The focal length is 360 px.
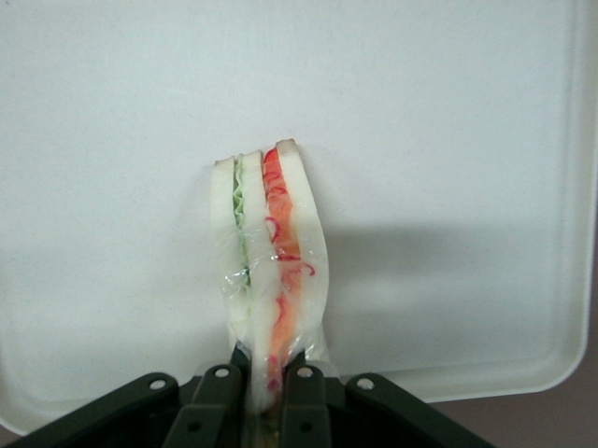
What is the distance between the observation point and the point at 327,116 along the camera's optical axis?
0.210m

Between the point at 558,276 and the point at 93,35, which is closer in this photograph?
the point at 93,35

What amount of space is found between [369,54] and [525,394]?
0.803 feet

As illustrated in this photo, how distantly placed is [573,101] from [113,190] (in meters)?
0.277

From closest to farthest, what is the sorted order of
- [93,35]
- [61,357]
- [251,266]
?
[251,266]
[93,35]
[61,357]

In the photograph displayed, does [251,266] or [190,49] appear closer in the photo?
[251,266]

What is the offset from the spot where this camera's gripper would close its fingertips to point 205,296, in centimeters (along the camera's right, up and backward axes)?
(-4.8, 1.0, -6.1)

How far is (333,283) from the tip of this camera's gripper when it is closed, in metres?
0.073

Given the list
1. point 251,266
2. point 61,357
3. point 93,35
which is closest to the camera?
point 251,266

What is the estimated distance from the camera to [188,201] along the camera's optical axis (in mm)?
215

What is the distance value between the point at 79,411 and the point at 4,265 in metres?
0.170

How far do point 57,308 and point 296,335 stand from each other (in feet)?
0.570

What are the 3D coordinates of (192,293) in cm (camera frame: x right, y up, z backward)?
(-6.7, -4.0, -22.4)

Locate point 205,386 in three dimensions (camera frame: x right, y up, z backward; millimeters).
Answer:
(-30, -48, -111)

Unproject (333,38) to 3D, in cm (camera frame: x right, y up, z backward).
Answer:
(1.8, 10.7, -20.3)

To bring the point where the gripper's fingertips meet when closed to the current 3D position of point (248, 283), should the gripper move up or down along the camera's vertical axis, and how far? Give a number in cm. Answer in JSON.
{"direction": "up", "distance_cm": 3.1}

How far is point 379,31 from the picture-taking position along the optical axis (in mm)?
203

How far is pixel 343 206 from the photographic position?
0.219 metres

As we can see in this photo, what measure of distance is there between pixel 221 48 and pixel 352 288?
0.527 feet

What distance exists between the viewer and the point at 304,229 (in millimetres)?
157

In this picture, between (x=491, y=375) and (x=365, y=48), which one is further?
(x=491, y=375)

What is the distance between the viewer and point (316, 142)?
212 mm

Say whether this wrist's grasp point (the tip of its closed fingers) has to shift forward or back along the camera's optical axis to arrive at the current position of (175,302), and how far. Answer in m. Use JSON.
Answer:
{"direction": "forward", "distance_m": 0.061}

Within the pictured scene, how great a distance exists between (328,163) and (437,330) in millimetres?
129

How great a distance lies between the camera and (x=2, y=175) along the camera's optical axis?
0.208 m

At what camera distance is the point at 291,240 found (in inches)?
6.04

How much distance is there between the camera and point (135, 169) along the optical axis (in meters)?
0.210
